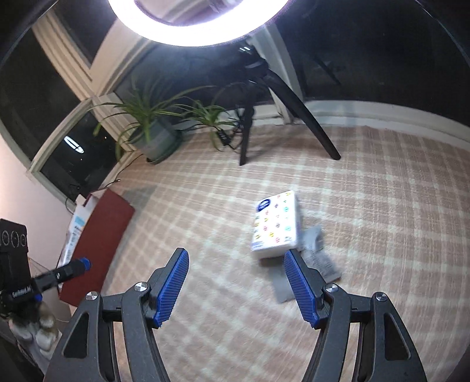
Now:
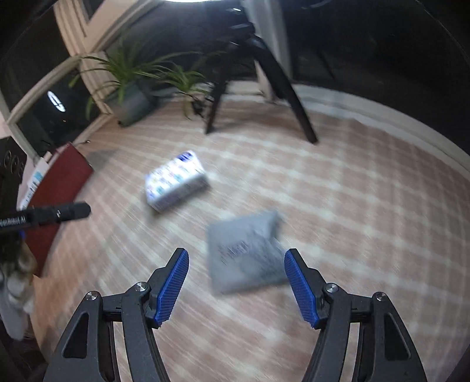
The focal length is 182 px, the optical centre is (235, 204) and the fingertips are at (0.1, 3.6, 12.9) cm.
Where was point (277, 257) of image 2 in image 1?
[324, 264]
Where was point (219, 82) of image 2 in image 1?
[245, 117]
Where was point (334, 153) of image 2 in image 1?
[354, 165]
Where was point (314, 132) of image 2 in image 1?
[335, 148]
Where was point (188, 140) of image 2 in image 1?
[225, 172]
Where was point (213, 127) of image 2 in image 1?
[246, 157]
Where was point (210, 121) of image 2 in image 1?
[242, 152]
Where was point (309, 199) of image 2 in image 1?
[341, 212]
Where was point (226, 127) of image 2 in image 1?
[258, 155]
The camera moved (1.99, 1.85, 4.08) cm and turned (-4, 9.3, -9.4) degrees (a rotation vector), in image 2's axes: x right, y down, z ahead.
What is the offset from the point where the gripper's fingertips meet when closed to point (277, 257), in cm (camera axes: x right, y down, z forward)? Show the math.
Same point in image 1: (324, 264)
Lens distortion: too large to triangulate
Depth ≈ 13.9 cm
Right of the camera ≈ 3.4 cm
Down from the camera ≈ 4.3 cm
From the fingertips = (right, down, depth) − fingertips = (3.4, 4.3, 13.9) − (0.1, 3.6, 12.9) = (3.3, 0.7, 1.0) cm
Would closing now pinch that exact spot? maybe
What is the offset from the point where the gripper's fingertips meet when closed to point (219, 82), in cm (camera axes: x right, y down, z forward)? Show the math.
Same point in image 1: (245, 117)
Lens distortion: too large to triangulate
Depth ≈ 20.6 cm
Right of the camera ≈ -2.2 cm
Down from the camera ≈ -16.5 cm
From the fingertips = (right, down, depth) − fingertips = (-2.2, -16.5, 20.6) − (0.1, 3.6, 12.9) = (-2.3, -20.1, 7.7) cm
Would closing now pinch that exact spot? no
